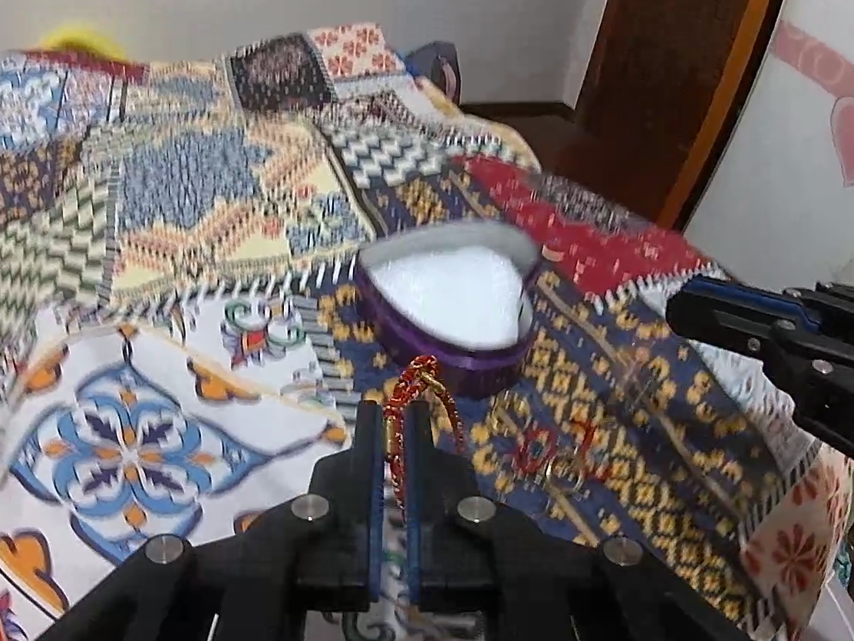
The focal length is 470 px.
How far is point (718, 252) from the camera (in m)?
1.045
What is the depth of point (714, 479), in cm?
17.9
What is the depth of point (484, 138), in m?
0.538
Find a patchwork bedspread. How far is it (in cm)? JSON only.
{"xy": [132, 341], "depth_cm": 21.9}
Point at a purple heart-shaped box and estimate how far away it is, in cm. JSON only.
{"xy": [473, 372], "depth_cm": 20.5}
